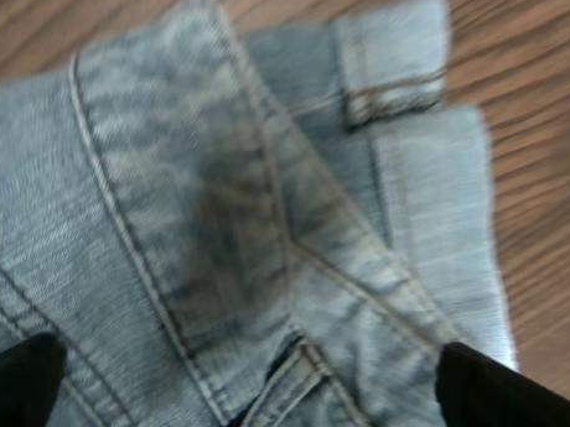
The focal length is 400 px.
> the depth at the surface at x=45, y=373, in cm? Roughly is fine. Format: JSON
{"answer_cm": 8}
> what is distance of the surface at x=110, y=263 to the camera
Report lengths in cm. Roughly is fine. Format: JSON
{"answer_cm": 15}
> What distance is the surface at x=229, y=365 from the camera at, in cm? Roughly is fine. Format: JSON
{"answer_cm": 16}
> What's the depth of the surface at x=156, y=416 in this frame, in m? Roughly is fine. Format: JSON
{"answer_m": 0.16}
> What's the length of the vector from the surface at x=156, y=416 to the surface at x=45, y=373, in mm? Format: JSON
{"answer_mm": 84}
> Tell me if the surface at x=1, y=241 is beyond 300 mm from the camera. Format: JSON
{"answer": false}
